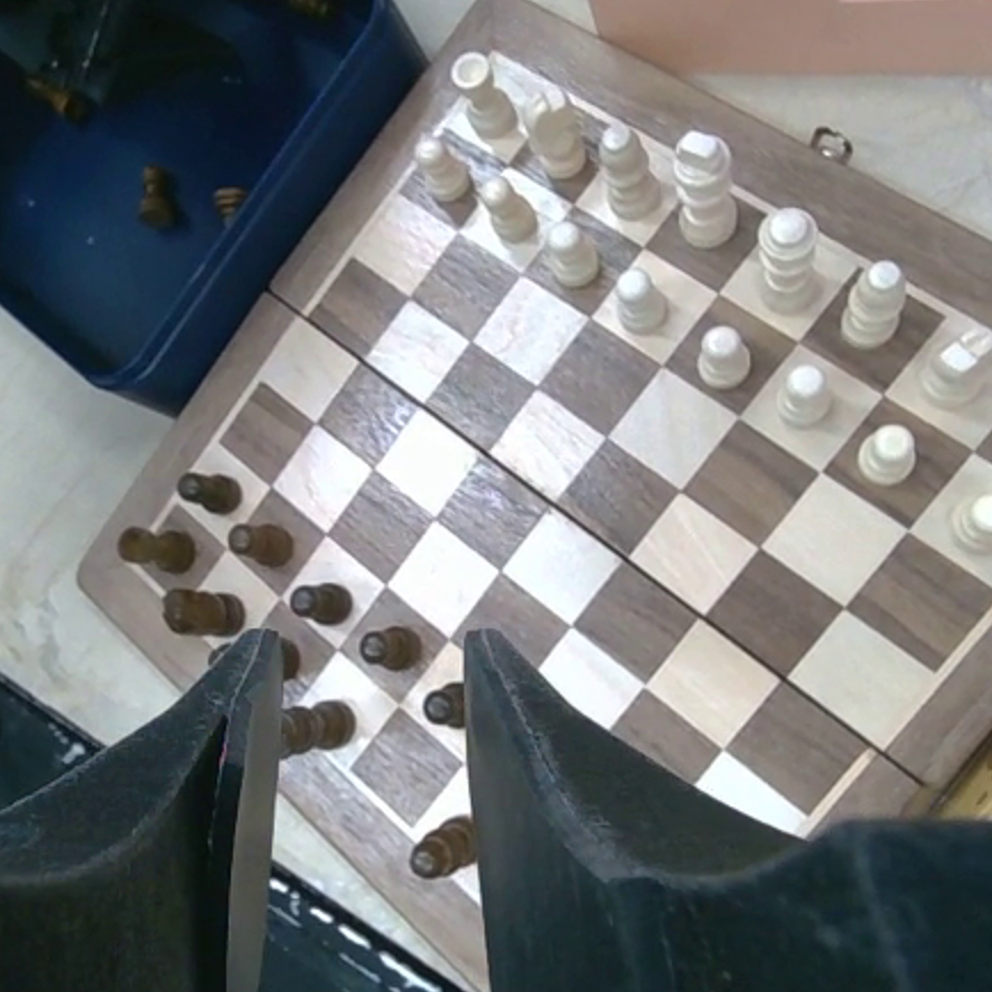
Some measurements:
**how much further forward from fingertips to the chessboard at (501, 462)
Answer in centimetres. Tell me briefly.**
Roughly 15.8 centimeters ahead of the tips.

**Would the gripper still be short of the blue tray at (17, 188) after advancing 50 centimeters in the direction it points?**
no

**If the gripper were to line up with the chessboard, would it shift left or right? Tell me briefly.**
Right.

**In image terms, is the blue tray left of the end effector?**
yes

